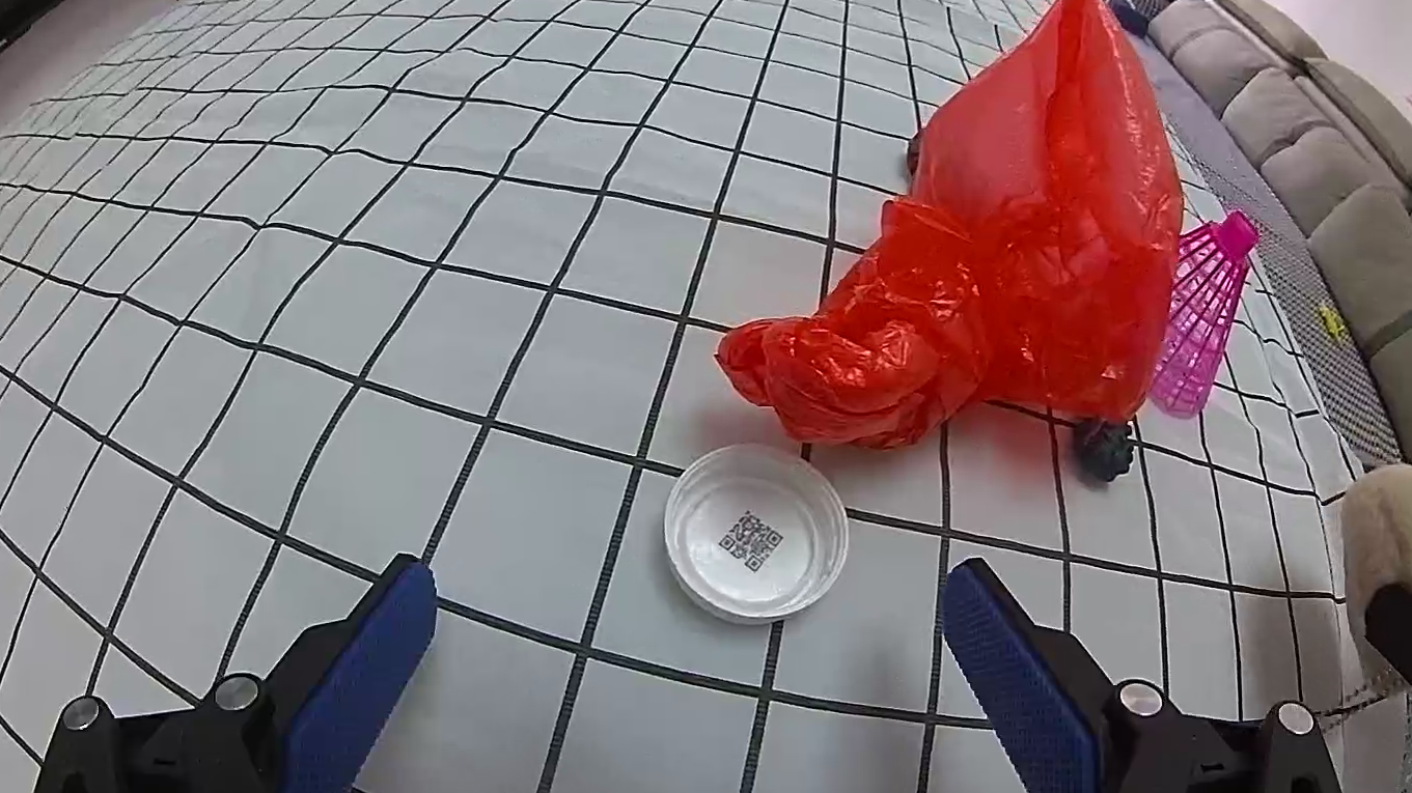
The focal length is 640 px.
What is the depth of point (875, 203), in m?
0.23
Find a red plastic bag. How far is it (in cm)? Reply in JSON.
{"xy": [1032, 282], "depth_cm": 13.5}
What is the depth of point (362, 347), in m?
0.16
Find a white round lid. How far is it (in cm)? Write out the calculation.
Position in the image: (755, 525)
Edge pixels: (665, 533), (848, 533)
Size in the image = 848 - 665 = 183 px
Real size ~ 4.2 cm
Distance from the camera = focal length * real size / size in the image = 640 * 4.2 / 183 = 14.7 cm
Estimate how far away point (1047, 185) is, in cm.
12.9
